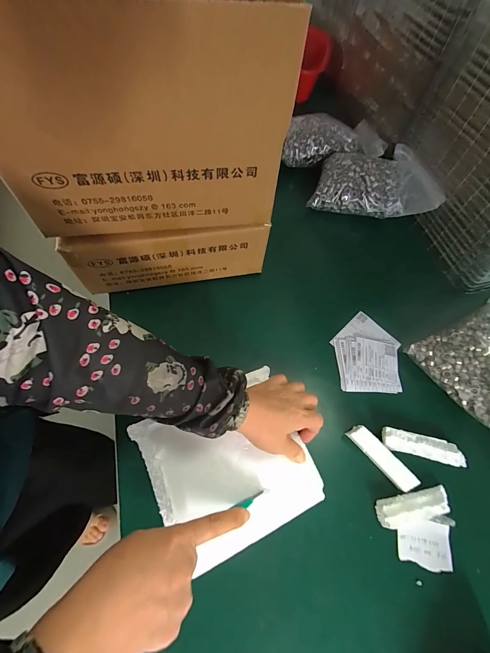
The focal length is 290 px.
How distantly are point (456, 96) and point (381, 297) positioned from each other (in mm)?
335

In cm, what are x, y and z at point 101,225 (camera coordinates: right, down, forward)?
(-15.8, -11.1, 32.2)

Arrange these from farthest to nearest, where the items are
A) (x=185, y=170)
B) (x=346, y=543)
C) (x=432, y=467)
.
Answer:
1. (x=432, y=467)
2. (x=346, y=543)
3. (x=185, y=170)

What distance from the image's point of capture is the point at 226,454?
0.34m

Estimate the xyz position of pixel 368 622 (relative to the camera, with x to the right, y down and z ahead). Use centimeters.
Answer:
(12.6, 30.3, 29.8)

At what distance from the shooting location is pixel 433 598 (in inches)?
12.21

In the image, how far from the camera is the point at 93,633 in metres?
0.17

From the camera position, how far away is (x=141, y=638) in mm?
193

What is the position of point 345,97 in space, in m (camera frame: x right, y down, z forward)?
(0.239, -0.544, 0.694)

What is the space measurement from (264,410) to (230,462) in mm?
85

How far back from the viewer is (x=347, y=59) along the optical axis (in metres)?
0.68

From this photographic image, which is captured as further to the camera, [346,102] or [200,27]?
[346,102]

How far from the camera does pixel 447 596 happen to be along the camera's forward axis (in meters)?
0.31

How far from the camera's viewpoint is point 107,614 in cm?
18.2

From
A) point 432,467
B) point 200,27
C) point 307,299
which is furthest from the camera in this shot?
point 307,299

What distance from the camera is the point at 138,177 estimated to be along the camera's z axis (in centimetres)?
27.8

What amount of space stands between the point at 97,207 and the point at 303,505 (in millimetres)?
388

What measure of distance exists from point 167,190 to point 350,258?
43.7 centimetres

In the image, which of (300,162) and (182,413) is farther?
(300,162)

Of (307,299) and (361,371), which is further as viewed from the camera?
(307,299)

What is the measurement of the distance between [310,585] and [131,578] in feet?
0.72

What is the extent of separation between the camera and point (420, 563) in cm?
32.2

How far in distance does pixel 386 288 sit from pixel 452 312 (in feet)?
0.41
